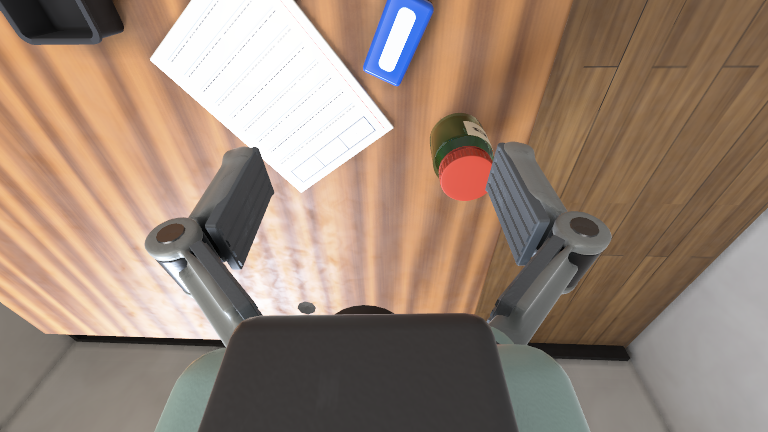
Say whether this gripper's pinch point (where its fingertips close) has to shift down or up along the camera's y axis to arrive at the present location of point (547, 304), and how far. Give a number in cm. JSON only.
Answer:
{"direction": "down", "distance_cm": 4.5}

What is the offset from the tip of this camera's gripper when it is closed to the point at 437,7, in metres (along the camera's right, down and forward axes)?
(0.058, -0.195, 0.186)

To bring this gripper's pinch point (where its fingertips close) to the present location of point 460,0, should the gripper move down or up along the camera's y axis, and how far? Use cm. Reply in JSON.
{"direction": "up", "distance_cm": 19.9}

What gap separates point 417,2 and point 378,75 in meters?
0.078

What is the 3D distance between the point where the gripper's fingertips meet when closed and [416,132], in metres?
0.295

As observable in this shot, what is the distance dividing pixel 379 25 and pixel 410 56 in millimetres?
43

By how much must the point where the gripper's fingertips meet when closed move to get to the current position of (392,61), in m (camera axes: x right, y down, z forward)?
(0.011, -0.145, 0.200)

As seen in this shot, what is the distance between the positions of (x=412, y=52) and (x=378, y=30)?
0.041 meters

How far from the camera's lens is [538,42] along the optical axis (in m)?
0.338

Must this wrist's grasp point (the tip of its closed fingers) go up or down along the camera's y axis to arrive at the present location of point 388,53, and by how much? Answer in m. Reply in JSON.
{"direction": "up", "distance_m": 0.151}

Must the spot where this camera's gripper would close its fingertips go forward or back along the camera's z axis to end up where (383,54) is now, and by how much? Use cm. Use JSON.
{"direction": "forward", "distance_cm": 19.6}

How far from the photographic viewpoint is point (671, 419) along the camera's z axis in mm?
1812

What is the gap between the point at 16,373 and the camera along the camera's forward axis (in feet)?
6.422

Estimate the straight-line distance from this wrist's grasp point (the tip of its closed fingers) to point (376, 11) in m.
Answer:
0.272

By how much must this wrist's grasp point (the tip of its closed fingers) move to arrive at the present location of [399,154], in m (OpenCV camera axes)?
(0.024, -0.065, 0.300)

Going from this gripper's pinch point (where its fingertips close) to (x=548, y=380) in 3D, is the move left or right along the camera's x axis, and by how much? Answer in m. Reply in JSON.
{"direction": "right", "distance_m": 0.029}

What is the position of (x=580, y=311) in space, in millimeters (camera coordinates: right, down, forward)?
(1216, 591, 1922)

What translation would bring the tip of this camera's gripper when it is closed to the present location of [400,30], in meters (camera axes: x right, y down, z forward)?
(0.019, -0.167, 0.180)

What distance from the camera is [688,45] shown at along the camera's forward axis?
3.190 ft

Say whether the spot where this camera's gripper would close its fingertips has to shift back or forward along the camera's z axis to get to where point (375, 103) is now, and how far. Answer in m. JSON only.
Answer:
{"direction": "forward", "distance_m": 0.252}
